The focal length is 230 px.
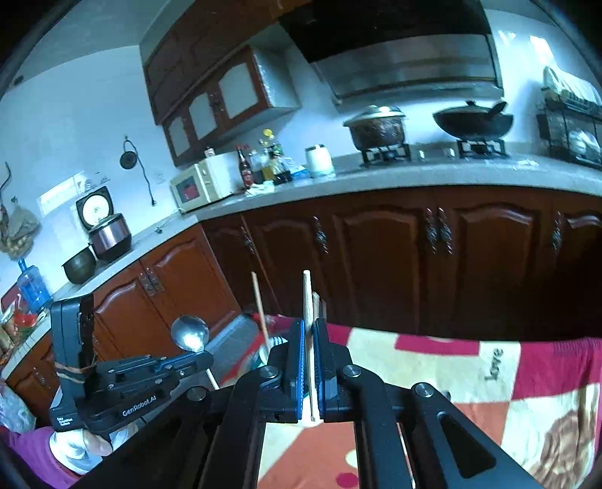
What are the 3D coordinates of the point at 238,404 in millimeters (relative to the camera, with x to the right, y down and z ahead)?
(-20, 43, 62)

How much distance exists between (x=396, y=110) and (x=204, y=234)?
115.9 centimetres

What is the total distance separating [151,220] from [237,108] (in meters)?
1.010

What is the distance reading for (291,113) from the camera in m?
1.174

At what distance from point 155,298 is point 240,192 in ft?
2.528

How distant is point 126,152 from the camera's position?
118.4cm

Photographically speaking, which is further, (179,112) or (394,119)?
(179,112)

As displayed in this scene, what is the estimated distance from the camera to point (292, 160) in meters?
1.210

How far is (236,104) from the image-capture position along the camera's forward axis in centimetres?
100.8

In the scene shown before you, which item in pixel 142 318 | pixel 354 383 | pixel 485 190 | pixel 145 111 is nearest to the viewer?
pixel 354 383

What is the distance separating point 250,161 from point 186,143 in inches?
24.63

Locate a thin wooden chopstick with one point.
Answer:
[307,301]

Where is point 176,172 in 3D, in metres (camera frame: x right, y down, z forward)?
(-1.020, -0.768, 1.558)

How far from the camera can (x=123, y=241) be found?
0.939 meters

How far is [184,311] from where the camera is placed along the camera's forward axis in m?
1.179

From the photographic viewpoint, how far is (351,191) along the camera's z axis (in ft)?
2.282

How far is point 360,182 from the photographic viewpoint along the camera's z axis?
25.60 inches

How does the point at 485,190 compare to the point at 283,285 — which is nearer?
the point at 485,190
